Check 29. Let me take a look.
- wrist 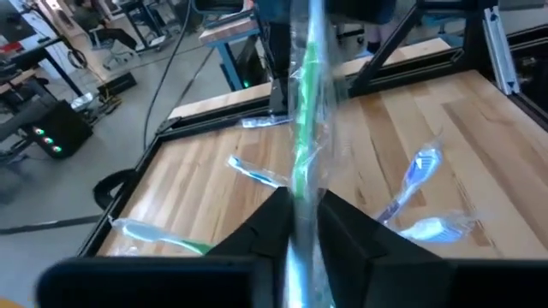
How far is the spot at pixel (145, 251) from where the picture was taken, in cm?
45.6 centimetres.

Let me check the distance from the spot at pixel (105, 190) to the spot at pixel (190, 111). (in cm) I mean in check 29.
32.2 centimetres.

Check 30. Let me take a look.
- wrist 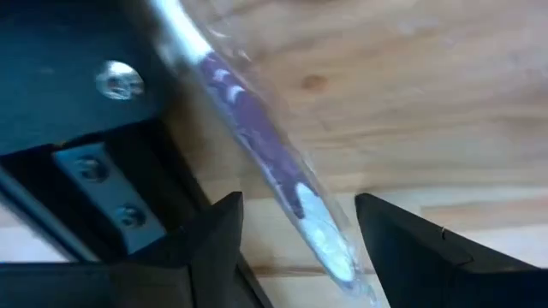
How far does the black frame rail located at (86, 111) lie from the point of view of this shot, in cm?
6.8 centimetres.

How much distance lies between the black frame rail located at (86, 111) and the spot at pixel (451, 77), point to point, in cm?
8.6 centimetres.

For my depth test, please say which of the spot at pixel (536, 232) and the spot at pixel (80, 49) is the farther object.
The spot at pixel (536, 232).

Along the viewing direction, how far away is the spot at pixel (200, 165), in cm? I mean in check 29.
59.5 centimetres.

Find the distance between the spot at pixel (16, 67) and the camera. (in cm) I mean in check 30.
6.1 centimetres.

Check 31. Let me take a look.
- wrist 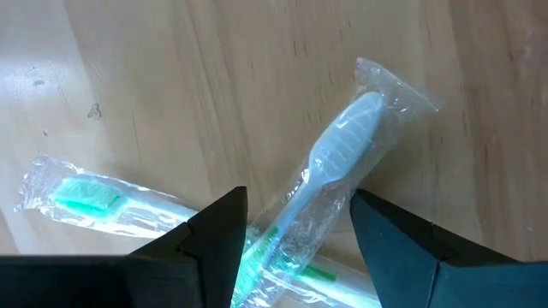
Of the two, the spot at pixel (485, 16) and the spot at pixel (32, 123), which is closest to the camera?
The spot at pixel (485, 16).

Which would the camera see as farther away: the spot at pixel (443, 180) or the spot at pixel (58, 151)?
The spot at pixel (58, 151).

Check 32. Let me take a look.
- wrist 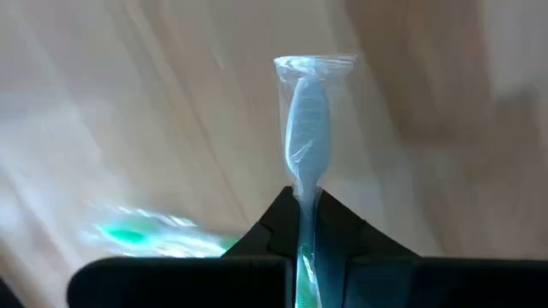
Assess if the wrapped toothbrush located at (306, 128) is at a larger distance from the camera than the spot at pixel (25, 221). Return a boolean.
False

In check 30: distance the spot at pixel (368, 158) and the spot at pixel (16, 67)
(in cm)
8.7 centimetres.

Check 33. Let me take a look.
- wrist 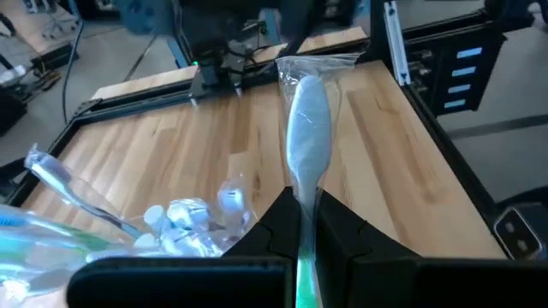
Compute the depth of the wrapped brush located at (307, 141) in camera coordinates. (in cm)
9.3 centimetres.

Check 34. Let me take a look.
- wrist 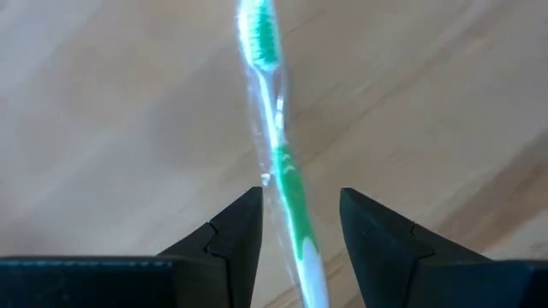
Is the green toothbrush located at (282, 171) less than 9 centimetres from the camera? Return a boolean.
False

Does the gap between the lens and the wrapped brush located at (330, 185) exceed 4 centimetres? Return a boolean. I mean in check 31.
True

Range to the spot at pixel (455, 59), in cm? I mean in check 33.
58.9 centimetres.

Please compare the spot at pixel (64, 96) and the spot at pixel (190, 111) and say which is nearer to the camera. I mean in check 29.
The spot at pixel (190, 111).

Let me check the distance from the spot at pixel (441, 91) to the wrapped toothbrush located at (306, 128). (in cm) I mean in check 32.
4.7 centimetres.

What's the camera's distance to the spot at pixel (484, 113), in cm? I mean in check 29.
45.5 centimetres.

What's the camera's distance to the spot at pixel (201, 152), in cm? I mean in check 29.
63.4 centimetres.

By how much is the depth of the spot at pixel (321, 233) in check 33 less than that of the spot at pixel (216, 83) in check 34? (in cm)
4.9 centimetres.

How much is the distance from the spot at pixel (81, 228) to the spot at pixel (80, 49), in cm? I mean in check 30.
6.5 centimetres.

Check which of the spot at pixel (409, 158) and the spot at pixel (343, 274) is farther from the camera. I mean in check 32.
The spot at pixel (409, 158).

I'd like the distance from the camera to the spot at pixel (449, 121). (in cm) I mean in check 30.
6.5 centimetres.

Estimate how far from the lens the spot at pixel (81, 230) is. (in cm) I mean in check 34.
13.8 centimetres.

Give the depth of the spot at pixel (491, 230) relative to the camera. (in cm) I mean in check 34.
15.7 centimetres.

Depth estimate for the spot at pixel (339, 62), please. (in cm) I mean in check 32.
9.8 centimetres.

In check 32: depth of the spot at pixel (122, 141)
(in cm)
14.0 centimetres.

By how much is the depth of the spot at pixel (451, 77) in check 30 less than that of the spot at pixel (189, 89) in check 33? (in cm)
58.6 centimetres.

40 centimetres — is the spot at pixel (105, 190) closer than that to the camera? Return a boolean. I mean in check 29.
False

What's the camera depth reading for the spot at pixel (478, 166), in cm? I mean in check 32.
9.7 centimetres.

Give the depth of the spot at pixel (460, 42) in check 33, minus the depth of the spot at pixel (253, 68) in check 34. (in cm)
44.3 centimetres.

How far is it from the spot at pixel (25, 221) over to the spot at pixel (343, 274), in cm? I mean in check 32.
23.2 centimetres.

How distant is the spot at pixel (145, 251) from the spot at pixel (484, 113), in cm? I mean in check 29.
60.6 centimetres.

